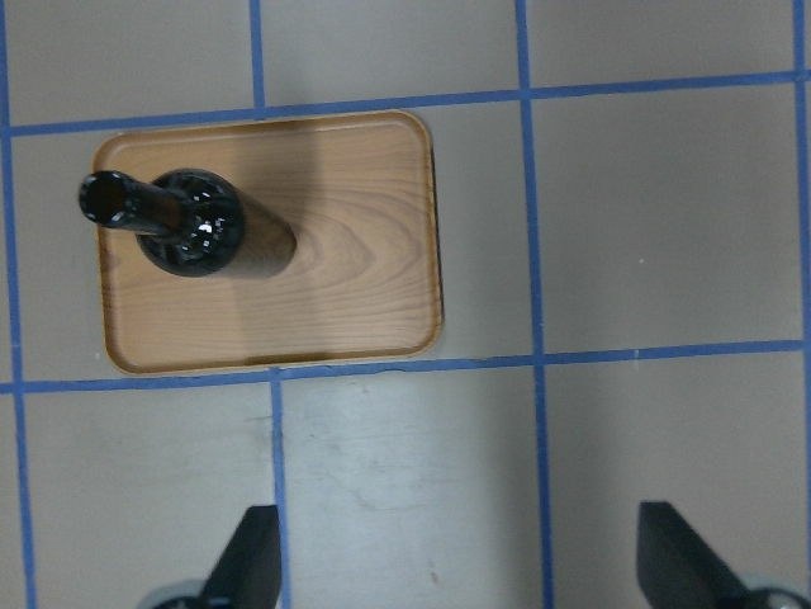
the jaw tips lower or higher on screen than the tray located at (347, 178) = lower
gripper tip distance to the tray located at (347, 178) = 16.5 in
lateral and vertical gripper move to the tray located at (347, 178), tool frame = left 2.7 in and up 5.3 in
